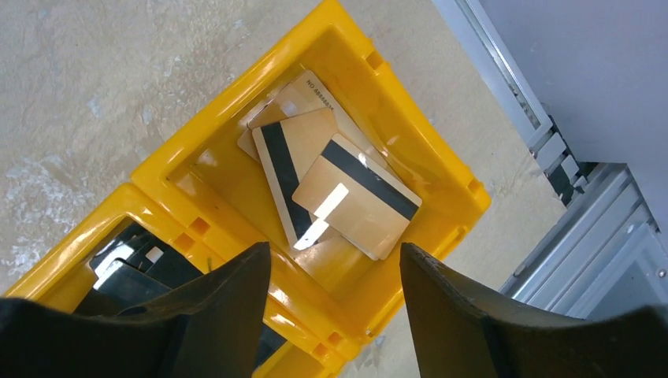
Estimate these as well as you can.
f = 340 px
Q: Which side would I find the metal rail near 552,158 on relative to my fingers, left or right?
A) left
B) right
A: B
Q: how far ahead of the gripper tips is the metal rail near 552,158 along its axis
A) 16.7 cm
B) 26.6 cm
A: A
